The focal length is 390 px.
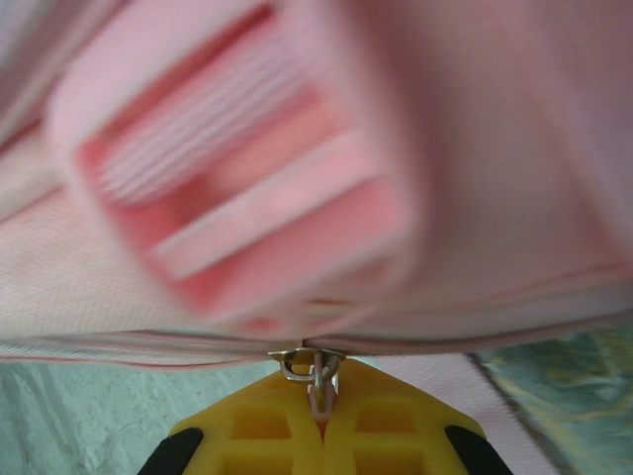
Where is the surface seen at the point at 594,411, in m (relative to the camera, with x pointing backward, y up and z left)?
(-0.108, -0.049, -0.078)

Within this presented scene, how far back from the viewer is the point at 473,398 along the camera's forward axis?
12.2 centimetres

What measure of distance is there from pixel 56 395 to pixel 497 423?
23.9 centimetres

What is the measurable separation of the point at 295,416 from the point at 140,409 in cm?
16.2

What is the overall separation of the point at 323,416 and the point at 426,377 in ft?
0.234

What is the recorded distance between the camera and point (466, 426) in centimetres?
6.6

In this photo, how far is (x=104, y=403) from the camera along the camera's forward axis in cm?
20.6

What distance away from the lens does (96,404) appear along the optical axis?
209mm

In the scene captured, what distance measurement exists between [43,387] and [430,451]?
0.850ft

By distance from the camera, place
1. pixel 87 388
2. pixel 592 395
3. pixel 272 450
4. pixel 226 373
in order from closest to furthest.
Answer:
pixel 272 450 < pixel 592 395 < pixel 226 373 < pixel 87 388

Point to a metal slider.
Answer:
(300, 364)

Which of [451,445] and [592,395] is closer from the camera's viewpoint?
[451,445]

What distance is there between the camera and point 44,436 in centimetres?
23.4

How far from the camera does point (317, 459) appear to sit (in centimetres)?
5.9

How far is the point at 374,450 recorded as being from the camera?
6.1cm

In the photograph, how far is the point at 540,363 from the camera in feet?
0.372

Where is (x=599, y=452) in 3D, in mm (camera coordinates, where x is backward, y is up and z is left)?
(-108, -61, -79)

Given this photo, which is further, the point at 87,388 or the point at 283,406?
the point at 87,388
